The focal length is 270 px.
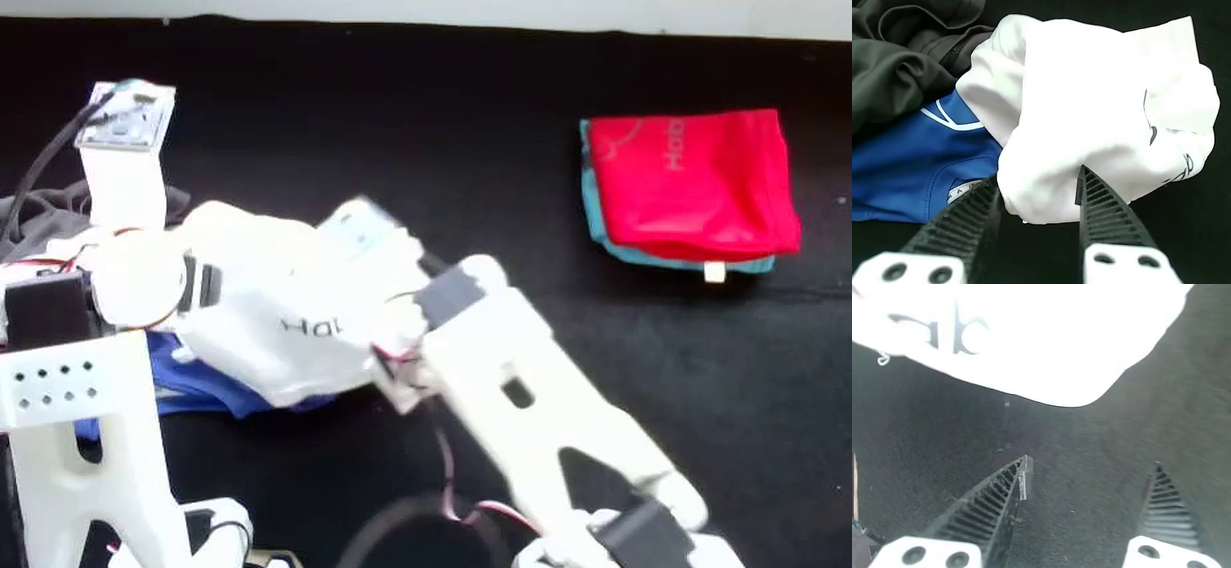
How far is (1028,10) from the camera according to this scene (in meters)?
0.281

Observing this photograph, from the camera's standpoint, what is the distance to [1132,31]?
26.7cm

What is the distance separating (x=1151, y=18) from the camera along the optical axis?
0.874ft

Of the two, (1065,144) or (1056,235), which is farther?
(1056,235)

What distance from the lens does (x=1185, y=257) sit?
0.248 metres

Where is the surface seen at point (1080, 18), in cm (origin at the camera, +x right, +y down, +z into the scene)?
(4.6, -12.2, 27.5)

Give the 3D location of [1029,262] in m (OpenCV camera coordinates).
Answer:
(-0.005, 0.122, 0.265)

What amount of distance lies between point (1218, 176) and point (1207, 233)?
53mm

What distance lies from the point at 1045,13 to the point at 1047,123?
18.2 cm

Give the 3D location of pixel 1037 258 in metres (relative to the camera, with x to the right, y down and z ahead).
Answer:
(0.002, 0.118, 0.265)

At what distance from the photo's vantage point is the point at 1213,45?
10.22 inches

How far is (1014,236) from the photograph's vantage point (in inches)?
10.58

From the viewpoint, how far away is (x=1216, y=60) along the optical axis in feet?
0.847

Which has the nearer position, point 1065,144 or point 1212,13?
point 1065,144

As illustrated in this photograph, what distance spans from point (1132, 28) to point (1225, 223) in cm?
20.3

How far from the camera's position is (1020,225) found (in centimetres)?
27.0

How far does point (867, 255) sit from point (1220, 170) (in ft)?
1.176

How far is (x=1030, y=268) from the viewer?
0.867 ft

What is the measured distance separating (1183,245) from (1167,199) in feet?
0.144

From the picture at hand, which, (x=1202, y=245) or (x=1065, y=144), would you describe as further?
(x=1202, y=245)

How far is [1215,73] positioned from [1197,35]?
0.133 ft
